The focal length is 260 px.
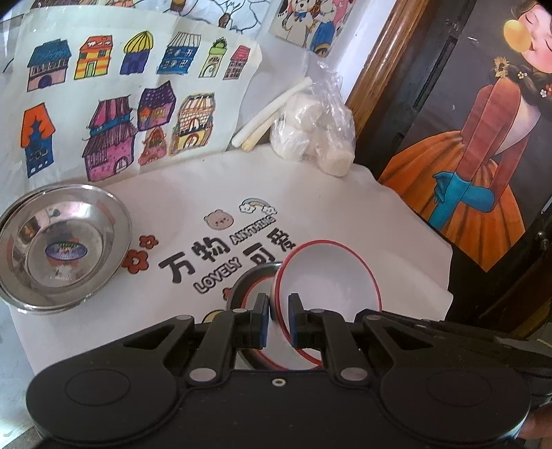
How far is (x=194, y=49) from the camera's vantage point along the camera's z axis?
261 millimetres

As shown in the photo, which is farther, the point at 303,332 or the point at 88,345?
the point at 88,345

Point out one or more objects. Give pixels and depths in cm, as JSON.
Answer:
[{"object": "separate steel bowl", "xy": [66, 245], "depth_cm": 19.9}, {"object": "white cloth", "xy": [345, 207], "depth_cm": 48.6}]

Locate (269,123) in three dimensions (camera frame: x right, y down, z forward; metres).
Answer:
(-0.018, -0.238, 0.499)

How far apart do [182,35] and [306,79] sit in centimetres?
32.6

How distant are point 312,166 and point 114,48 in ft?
1.518

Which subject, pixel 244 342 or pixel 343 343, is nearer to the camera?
pixel 343 343

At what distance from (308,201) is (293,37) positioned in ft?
1.063

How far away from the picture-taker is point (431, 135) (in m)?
0.719

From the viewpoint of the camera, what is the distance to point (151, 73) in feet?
0.785

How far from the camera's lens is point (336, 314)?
0.101 meters

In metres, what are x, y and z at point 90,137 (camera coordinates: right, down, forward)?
(-0.222, -0.119, 0.228)

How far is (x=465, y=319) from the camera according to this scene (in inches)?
36.01

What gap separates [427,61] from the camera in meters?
0.599

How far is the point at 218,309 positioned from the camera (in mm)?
241

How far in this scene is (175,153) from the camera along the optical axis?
1.220ft

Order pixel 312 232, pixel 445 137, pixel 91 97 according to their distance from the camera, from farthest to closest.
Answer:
pixel 445 137
pixel 312 232
pixel 91 97

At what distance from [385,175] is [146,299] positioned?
0.890 m
